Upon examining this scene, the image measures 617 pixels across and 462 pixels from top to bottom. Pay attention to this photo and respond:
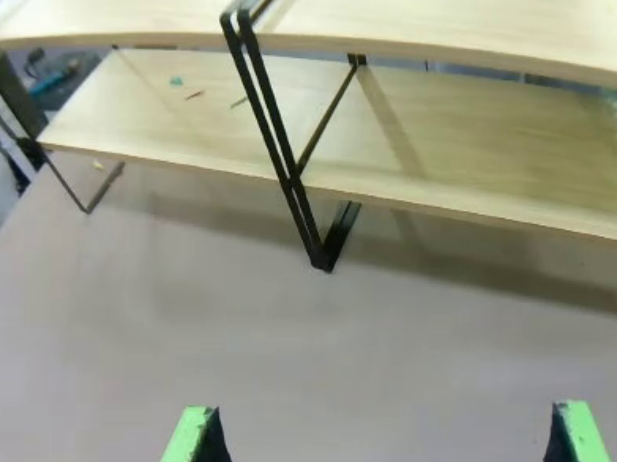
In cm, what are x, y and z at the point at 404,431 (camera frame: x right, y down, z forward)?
(9.7, 20.7, 55.8)

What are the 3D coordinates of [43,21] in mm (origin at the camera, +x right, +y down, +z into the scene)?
(-299, -233, 562)

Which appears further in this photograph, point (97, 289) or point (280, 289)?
point (97, 289)

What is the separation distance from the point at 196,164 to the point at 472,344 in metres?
0.363

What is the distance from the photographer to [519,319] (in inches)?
23.60

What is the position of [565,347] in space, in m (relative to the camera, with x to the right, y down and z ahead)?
(0.277, 0.126, 0.566)

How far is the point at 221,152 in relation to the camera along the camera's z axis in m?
0.628

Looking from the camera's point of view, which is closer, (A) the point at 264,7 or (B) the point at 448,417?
(A) the point at 264,7

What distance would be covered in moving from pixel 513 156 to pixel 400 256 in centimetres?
20.5

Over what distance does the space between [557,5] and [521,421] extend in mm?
401

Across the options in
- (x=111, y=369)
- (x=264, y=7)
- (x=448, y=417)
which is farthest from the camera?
(x=111, y=369)

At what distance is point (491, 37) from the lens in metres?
0.367

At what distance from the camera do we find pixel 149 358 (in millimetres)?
680

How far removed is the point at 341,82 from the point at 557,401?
1.413ft

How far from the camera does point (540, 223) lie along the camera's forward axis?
47.8cm

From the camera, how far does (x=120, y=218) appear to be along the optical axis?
830 mm

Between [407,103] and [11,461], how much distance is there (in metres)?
0.662

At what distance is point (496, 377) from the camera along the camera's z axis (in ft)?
1.861

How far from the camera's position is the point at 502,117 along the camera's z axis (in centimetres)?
56.7

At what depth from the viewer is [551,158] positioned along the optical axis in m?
0.519

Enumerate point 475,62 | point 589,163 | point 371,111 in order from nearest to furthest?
point 475,62 < point 589,163 < point 371,111

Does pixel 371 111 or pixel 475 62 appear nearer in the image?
pixel 475 62

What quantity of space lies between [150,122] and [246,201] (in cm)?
17.8
